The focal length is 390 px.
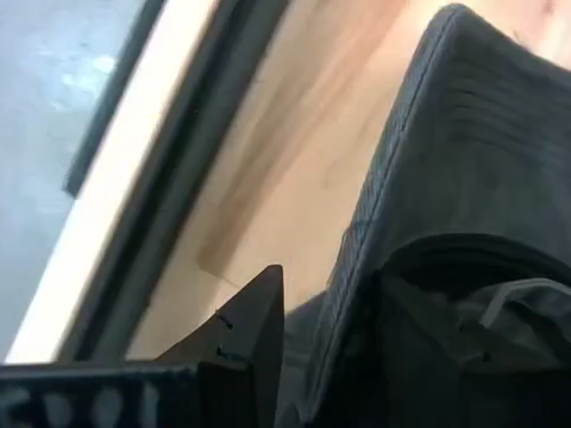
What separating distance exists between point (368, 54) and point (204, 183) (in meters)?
0.095

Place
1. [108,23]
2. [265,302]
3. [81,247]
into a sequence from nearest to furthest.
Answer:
[265,302] → [81,247] → [108,23]

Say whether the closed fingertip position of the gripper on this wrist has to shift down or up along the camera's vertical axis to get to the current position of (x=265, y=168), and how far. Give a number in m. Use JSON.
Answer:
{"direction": "up", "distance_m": 0.041}

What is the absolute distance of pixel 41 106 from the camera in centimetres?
101.3

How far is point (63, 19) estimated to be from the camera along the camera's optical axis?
1011 mm

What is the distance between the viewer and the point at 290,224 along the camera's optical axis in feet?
0.586

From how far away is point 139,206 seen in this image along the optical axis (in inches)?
6.23

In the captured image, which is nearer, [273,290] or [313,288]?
[273,290]

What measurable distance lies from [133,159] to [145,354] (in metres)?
0.092

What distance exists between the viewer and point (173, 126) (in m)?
0.157

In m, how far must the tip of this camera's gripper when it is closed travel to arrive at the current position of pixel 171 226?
0.093

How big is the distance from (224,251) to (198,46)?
3.46 inches

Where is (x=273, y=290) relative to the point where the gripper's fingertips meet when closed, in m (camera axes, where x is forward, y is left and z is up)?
(-0.021, 0.016, 0.003)

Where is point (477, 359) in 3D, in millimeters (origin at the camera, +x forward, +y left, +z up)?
(59, -30, -23)

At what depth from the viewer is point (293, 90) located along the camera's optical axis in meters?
0.175

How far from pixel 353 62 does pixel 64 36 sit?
1103 millimetres

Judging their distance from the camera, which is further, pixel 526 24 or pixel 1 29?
pixel 1 29

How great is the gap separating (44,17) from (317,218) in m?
1.171

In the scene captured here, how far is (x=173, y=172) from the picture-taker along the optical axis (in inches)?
6.54

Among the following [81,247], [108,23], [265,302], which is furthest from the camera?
[108,23]

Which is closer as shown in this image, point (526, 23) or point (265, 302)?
point (265, 302)

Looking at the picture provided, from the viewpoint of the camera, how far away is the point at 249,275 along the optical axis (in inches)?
7.13

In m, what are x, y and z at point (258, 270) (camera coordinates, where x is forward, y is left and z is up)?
(0.181, 0.012, -0.026)

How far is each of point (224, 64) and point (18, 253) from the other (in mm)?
1097

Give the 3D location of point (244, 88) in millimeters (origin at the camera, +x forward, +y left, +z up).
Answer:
(176, 19, 57)

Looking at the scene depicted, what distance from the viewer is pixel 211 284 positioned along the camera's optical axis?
0.182 m

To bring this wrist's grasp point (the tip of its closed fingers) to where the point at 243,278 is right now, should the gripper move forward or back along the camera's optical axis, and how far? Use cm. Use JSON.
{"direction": "forward", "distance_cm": 7.2}
